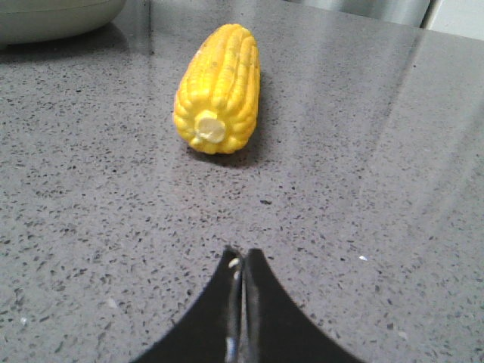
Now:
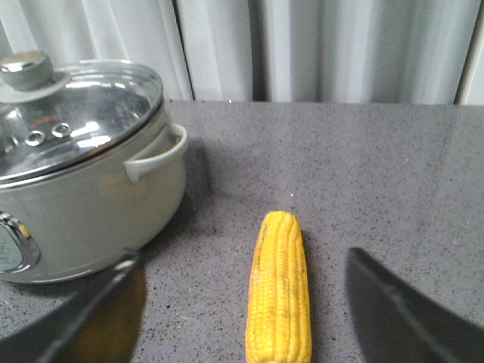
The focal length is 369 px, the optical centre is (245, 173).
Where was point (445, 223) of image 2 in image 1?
[407, 89]
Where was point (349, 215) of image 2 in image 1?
[308, 69]
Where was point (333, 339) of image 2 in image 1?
[279, 142]
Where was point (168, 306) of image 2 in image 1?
[78, 91]
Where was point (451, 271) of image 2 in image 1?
[411, 117]
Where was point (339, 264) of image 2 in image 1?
[293, 96]
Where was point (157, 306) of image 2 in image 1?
[64, 89]
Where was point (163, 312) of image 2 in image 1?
[71, 94]
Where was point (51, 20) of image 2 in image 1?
out of view
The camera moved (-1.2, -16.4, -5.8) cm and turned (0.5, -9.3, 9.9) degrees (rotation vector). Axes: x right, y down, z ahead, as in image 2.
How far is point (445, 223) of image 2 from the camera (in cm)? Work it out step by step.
Match in image 1: (407, 89)
Lens distortion: small
Corrected for the turn = (407, 89) rotated by (-0.5, 9.3, -9.9) degrees = (465, 51)
Disparity in y = 51 - 223 = -172 px
Pixels from centre = 51 - 173 = -122 px
Depth = (focal length * move down - pixels from centre * move ahead) / disparity = (369 * (-16.4) - (-122) * (-5.8)) / (-172) = (-6051.6 - 707.6) / (-172) = -6759.2 / (-172) = 39.3 cm
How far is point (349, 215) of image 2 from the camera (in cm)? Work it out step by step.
Match in image 1: (308, 69)
Lens distortion: small
Corrected for the turn = (308, 69) rotated by (-0.5, 9.3, -9.9) degrees = (352, 54)
Disparity in y = 54 - 215 = -161 px
Pixels from centre = 54 - 173 = -119 px
Depth = (focal length * move down - pixels from centre * move ahead) / disparity = (369 * (-16.4) - (-119) * (-5.8)) / (-161) = (-6051.6 - 690.2) / (-161) = -6741.8 / (-161) = 41.9 cm
